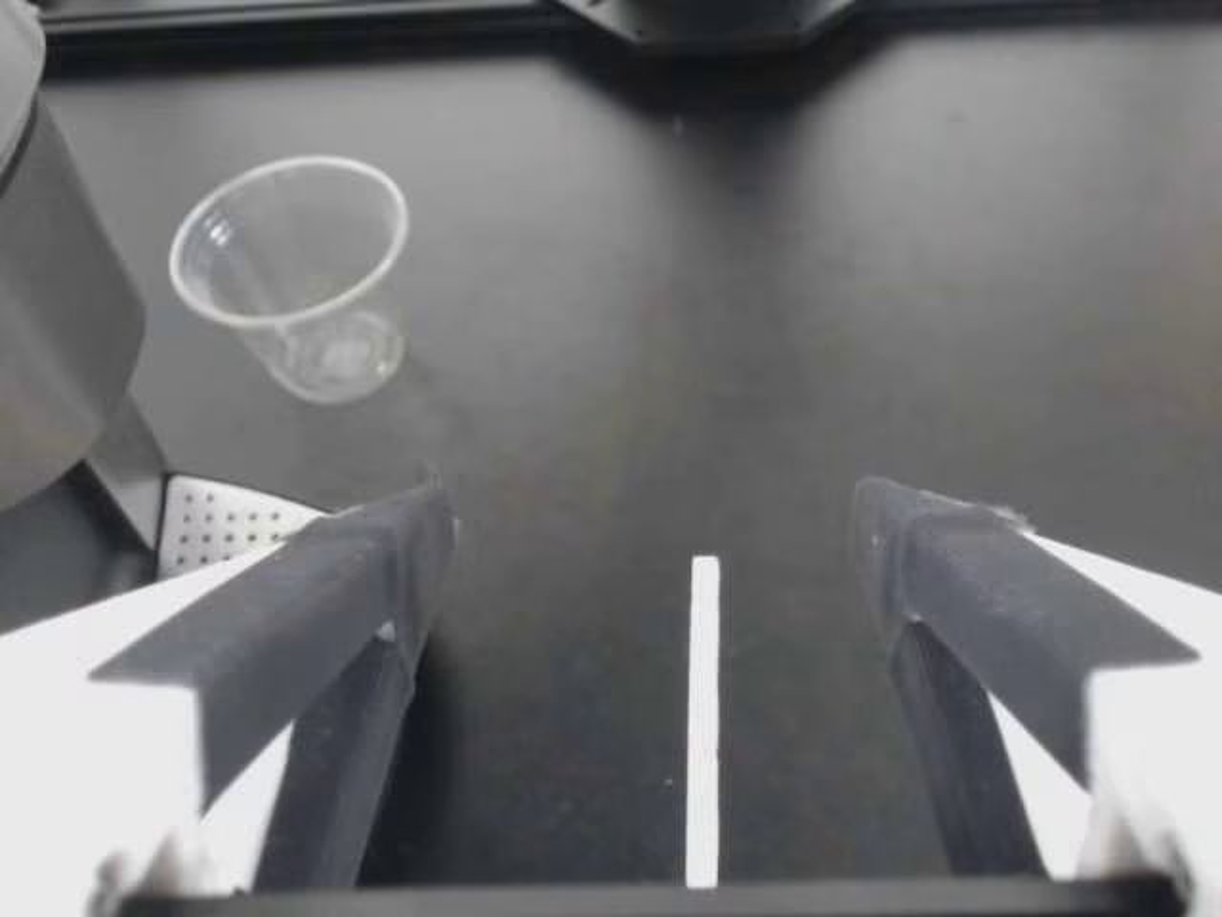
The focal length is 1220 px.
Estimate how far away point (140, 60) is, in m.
0.66
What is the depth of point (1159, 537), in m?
0.44
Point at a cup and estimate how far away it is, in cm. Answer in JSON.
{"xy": [296, 268], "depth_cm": 52.6}
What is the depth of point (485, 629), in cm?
44.1
